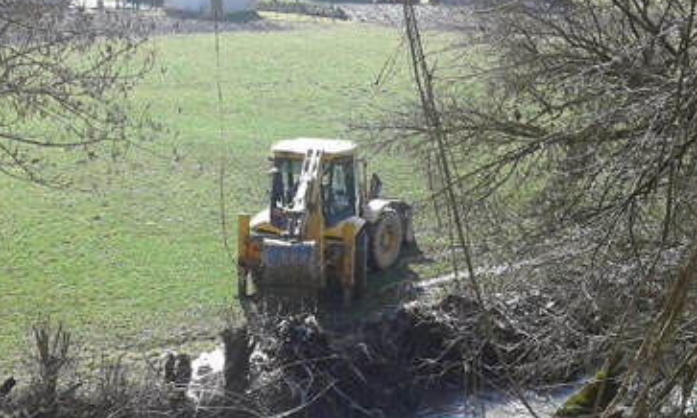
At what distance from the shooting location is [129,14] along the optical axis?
27.9 ft

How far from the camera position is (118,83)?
7.84 metres

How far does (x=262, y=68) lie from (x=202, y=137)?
8059 millimetres

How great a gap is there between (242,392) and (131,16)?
13.8ft

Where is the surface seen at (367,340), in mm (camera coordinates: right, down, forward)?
(191, 1328, 12473)

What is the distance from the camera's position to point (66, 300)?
13.5 meters

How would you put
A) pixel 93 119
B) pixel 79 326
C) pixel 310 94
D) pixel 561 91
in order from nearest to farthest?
pixel 93 119
pixel 561 91
pixel 79 326
pixel 310 94

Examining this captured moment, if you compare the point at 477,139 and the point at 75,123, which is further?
the point at 477,139

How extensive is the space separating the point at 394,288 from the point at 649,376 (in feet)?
39.7

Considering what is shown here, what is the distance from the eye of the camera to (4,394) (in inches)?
402

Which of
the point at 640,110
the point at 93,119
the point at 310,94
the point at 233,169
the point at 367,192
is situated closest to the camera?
the point at 640,110

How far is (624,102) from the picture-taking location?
623 cm

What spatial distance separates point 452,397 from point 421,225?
4.58 meters

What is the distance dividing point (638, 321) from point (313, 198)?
9.34 metres

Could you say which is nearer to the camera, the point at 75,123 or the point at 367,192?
the point at 75,123

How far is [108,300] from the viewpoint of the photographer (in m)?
13.6

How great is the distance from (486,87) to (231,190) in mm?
8294

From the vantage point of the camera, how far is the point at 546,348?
7360 mm

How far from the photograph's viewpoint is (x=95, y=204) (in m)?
18.0

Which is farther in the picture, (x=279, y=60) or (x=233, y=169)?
(x=279, y=60)

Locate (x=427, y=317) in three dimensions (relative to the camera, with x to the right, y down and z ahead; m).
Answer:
(0.80, 1.11, 12.69)

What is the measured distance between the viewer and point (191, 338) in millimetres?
12631

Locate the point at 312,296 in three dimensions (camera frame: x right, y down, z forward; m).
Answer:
(-0.40, 0.95, 13.35)
